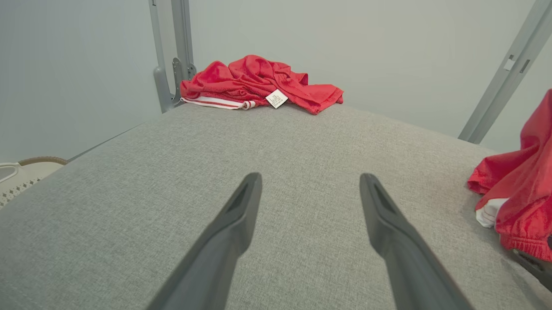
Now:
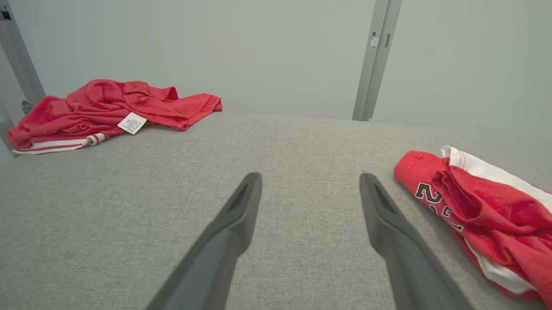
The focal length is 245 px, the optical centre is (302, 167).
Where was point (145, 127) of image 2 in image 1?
[284, 104]
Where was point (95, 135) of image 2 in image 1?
[249, 102]
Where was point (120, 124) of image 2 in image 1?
[267, 97]
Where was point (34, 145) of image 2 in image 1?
[200, 98]
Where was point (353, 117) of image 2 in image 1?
[460, 136]
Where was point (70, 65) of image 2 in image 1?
[216, 35]
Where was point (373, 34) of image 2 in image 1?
[510, 57]
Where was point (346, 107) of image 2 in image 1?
[457, 125]
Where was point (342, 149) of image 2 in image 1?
[463, 169]
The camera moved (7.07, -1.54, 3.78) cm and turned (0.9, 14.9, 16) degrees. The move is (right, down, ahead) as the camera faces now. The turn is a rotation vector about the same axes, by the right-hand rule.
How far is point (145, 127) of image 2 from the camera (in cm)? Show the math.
Match in image 1: (284, 104)
Lens distortion: small
Corrected for the turn = (284, 104) rotated by (-0.9, -14.9, -16) degrees = (201, 121)
Parallax in x = 201 - 145 = 56 px
Pixels from centre = 201 - 302 = -101 px
Depth = (focal length × move right - pixels from centre × move ahead) / parallax = (245 × 7.07 - (-101) × 3.78) / 56 = (1732.15 - (-381.78)) / 56 = 2113.93 / 56 = 37.7 cm
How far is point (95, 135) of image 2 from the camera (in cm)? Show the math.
Match in image 1: (249, 102)
Lens distortion: too large to triangulate
Estimated depth ≈ 31.9 cm
